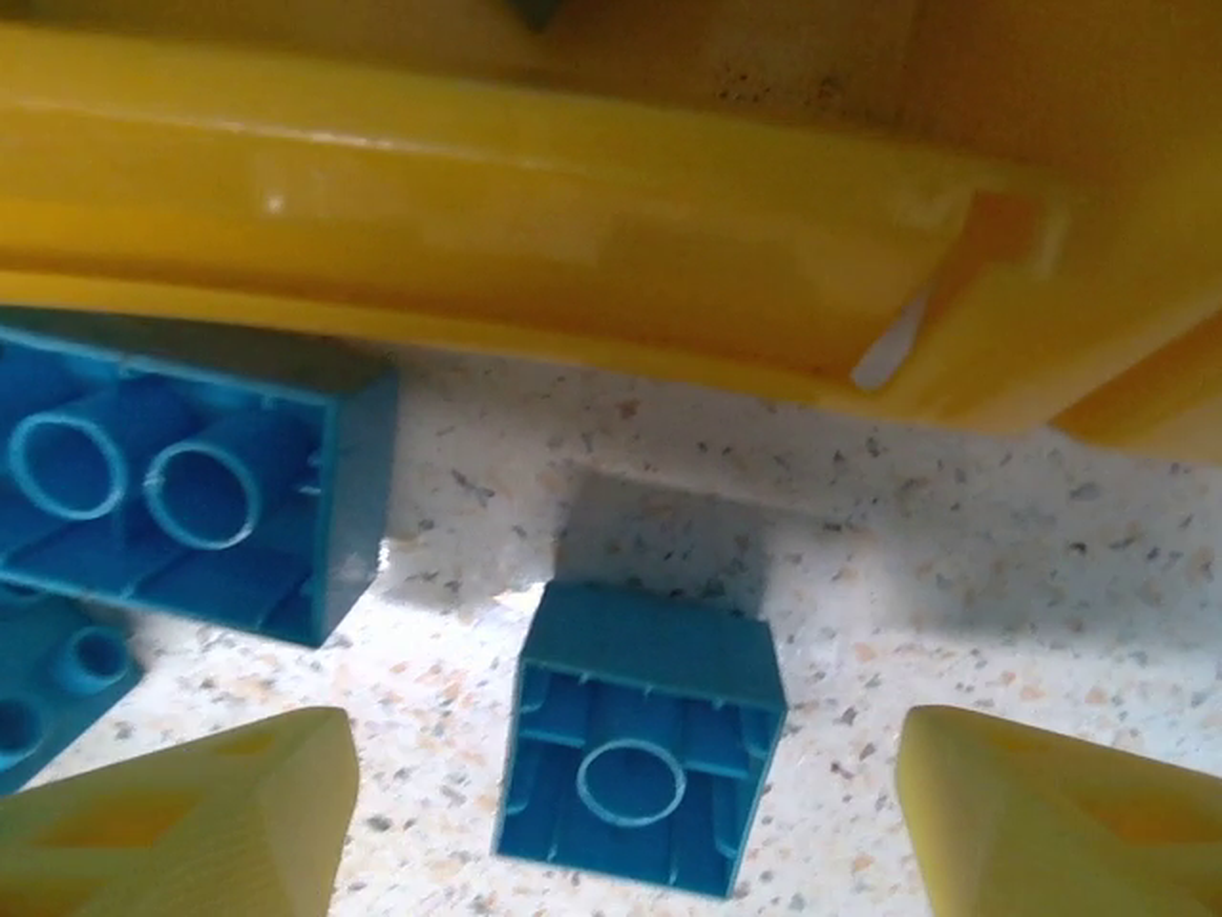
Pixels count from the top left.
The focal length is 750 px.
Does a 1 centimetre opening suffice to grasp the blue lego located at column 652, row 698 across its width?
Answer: No.
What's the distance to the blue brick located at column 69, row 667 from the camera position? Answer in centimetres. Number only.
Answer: 10.7
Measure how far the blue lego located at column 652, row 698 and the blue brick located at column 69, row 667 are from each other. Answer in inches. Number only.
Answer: 3.3
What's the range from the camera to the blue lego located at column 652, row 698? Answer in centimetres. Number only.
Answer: 9.3
